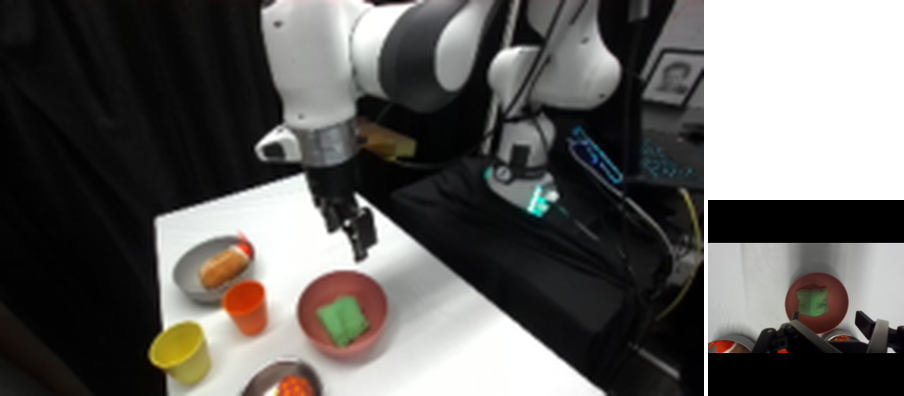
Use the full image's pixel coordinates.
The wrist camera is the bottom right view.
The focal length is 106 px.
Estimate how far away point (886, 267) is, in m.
0.335
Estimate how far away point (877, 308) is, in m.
0.364
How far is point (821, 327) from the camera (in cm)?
32.7
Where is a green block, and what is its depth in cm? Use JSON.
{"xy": [812, 301], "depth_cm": 32.3}
